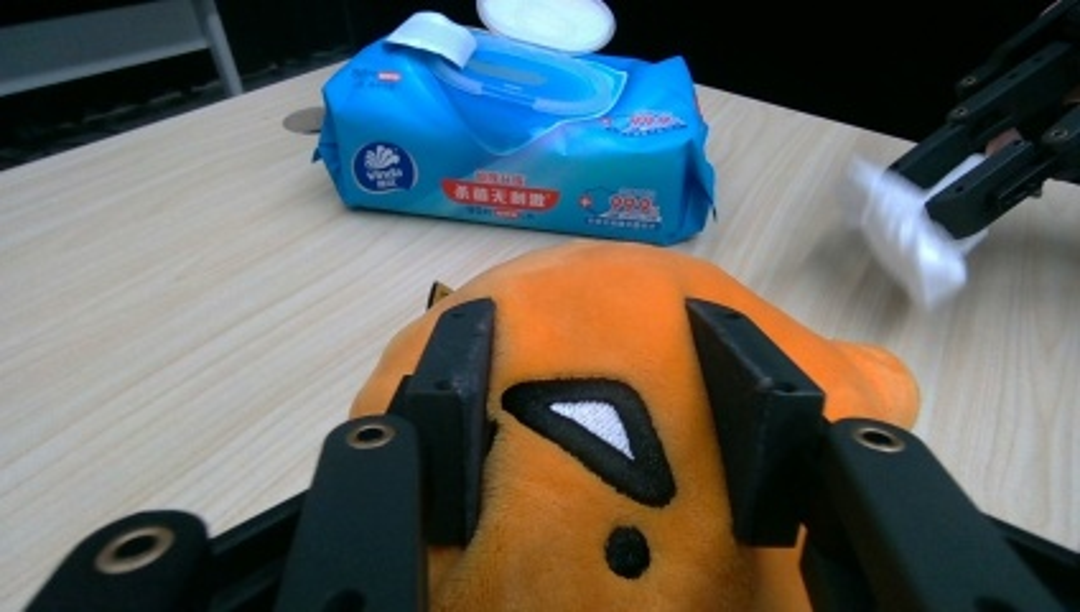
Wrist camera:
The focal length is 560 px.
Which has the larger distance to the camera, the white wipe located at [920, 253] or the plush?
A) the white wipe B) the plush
A)
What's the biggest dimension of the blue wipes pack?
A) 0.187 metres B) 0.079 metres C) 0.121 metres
A)
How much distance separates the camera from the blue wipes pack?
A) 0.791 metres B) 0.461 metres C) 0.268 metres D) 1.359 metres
C)
